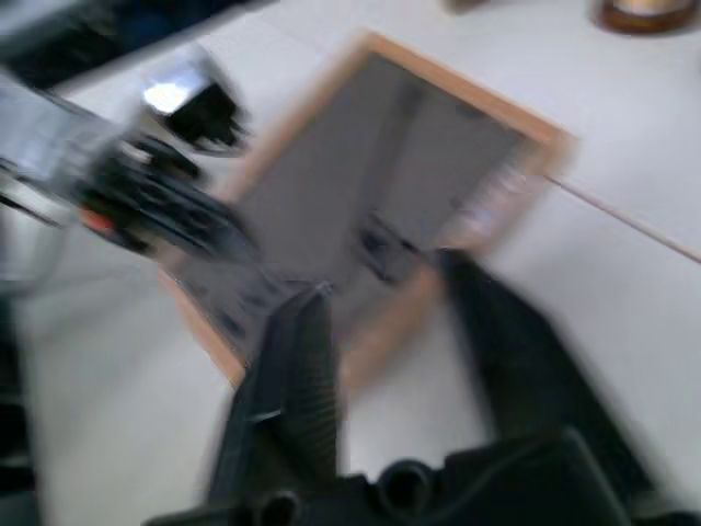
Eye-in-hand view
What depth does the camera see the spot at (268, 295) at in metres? 0.22 metres
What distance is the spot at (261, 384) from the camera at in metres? 0.07 metres
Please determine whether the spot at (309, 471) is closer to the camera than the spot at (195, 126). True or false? true
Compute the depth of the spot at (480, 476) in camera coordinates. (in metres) 0.05 metres
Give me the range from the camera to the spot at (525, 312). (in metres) 0.08 metres
